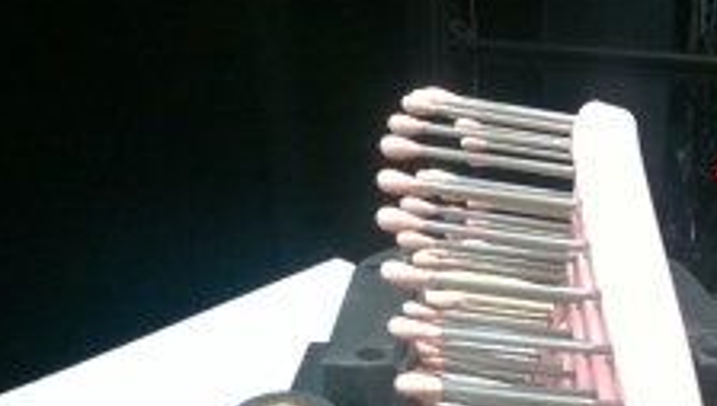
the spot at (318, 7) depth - 1.3 m
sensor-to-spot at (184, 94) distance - 1.2 m
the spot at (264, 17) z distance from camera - 1.2 m
